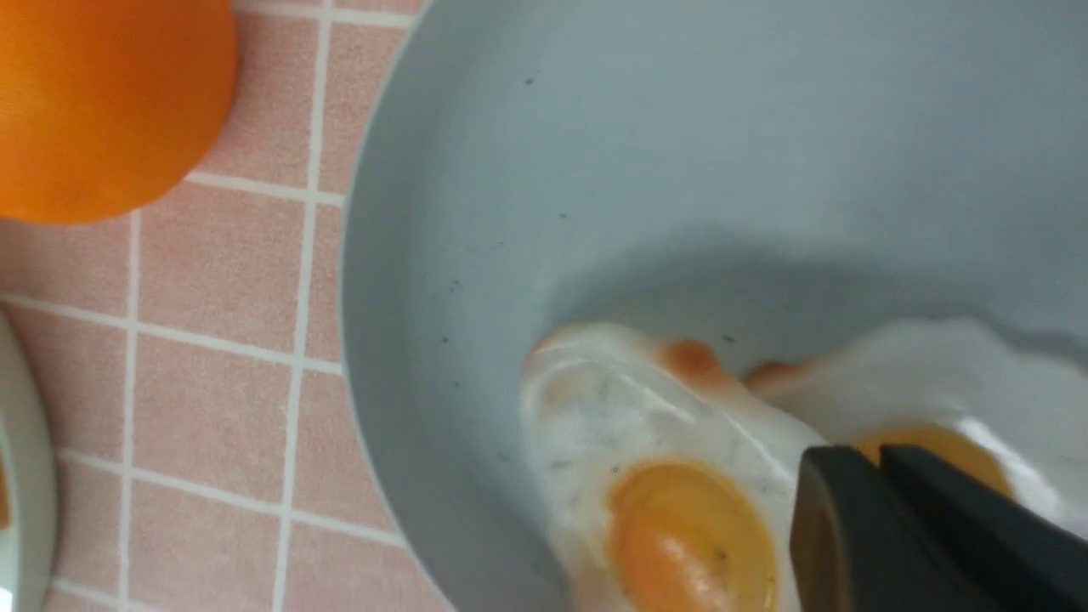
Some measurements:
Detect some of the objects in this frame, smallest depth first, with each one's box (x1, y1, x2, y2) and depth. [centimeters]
orange fruit: [0, 0, 237, 224]; 14.1 cm
fried egg: [745, 320, 1088, 537]; 14.6 cm
fried egg: [520, 324, 825, 612]; 15.5 cm
gray plate: [342, 0, 1088, 612]; 15.7 cm
white bowl: [0, 311, 57, 612]; 20.2 cm

